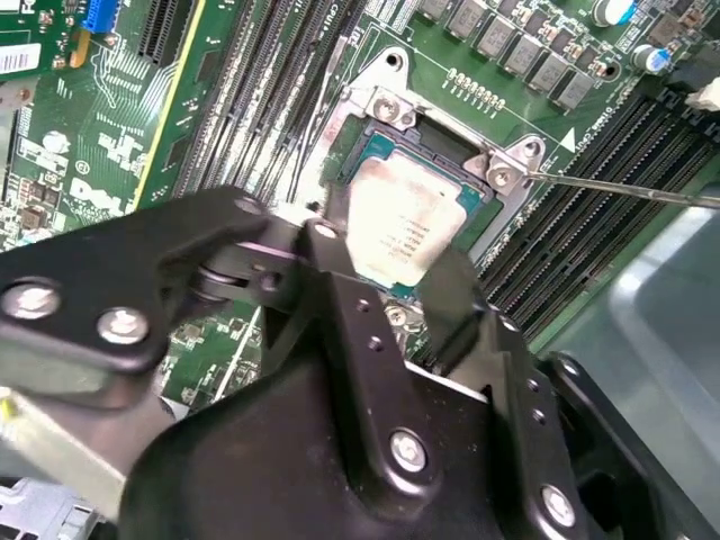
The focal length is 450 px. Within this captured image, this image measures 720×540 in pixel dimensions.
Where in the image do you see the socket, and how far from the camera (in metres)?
(459, 172), 0.158 metres

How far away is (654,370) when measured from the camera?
0.15 meters

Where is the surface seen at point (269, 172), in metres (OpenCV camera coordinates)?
(-0.032, -0.034, 0.162)

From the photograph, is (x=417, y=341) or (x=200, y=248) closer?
(x=200, y=248)

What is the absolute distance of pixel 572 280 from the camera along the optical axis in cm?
17.9

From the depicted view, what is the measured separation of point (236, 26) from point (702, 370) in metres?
0.18

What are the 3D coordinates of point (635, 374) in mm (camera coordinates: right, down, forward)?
(98, 38, 156)

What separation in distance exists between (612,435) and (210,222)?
0.331 ft

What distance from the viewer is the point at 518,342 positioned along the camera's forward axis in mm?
116

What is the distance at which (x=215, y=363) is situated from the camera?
21.4cm

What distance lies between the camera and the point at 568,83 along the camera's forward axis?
139mm

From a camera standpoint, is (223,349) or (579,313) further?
(223,349)

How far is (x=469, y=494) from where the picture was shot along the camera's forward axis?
0.07m

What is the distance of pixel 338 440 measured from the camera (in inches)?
2.67

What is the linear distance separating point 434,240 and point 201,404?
14.7cm

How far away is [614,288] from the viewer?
0.18 m

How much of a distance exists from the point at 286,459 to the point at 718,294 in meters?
0.15

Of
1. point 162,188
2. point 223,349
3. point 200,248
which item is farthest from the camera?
point 223,349
